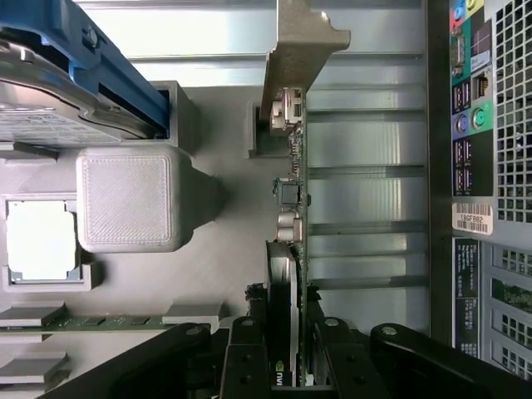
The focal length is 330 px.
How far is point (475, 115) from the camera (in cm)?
19.3
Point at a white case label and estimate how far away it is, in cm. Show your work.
Location: (474, 218)
Endpoints: (471, 232), (473, 204)
Apparent size = sqrt((473 - 471)^2 + (232 - 204)^2) = 28 px
Physical size ≈ 1.7 cm
Distance = focal length * physical size / apparent size = 330 * 1.7 / 28 = 20.0 cm
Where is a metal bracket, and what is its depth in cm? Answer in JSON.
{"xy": [307, 39], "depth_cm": 9.8}
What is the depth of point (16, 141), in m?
0.186
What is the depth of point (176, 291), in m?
0.227
